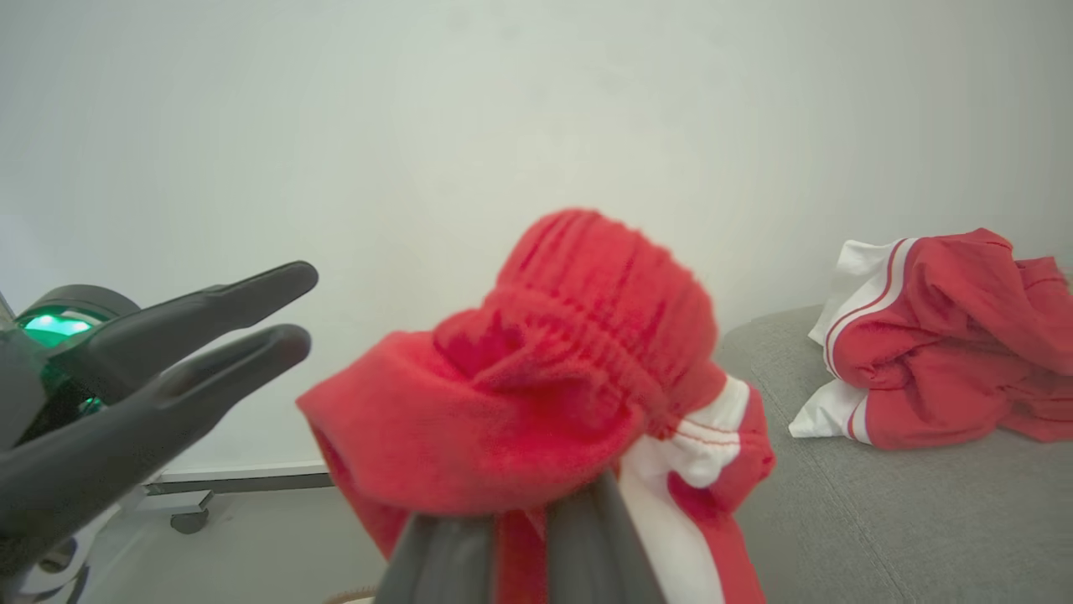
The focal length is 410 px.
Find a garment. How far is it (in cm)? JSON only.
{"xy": [944, 328], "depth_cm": 26.2}
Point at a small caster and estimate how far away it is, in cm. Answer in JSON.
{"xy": [188, 523], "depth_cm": 74.2}
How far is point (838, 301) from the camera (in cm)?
36.5
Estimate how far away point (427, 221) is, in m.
0.609
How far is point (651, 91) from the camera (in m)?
0.523
